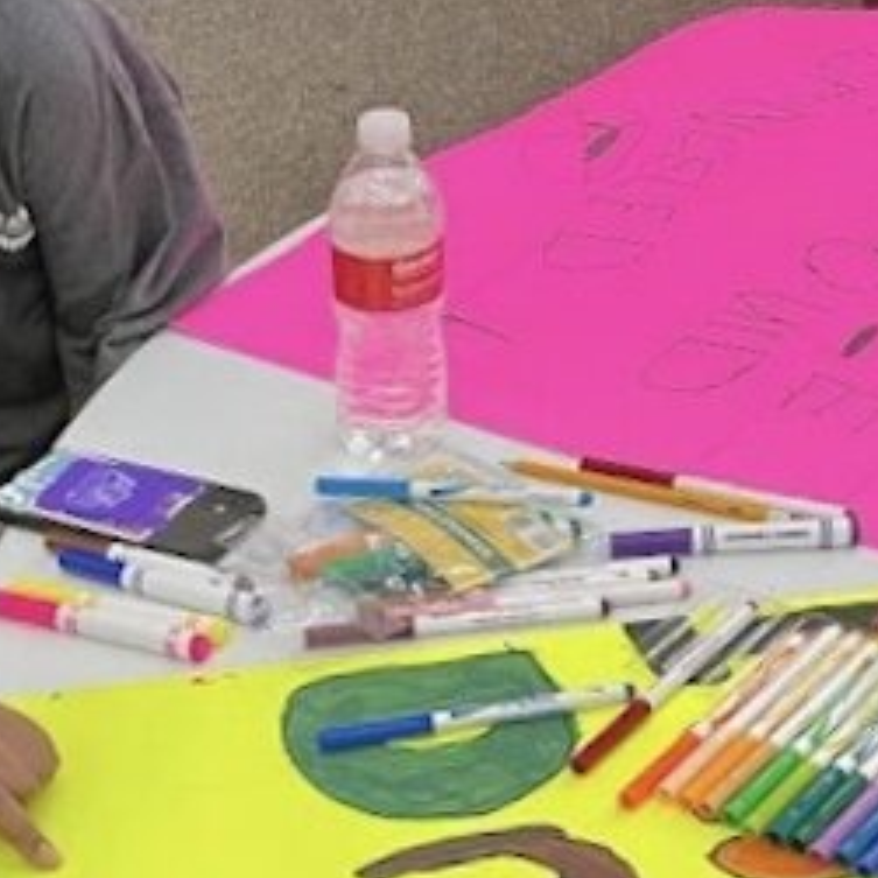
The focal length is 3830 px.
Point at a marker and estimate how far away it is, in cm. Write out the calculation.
Position in the image: (466, 718)
Opposite edges: (316, 739), (631, 690)
Size in pixels = √((631 − 316)² + (739 − 690)²) = 319 px
Actual size ≈ 13.6 cm
Distance = focal length × actual size / size in pixels = 3830 × 13.6 / 319 = 163.3 cm
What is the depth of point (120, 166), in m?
2.130
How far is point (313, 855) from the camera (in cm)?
157.6
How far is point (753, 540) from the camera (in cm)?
173.8
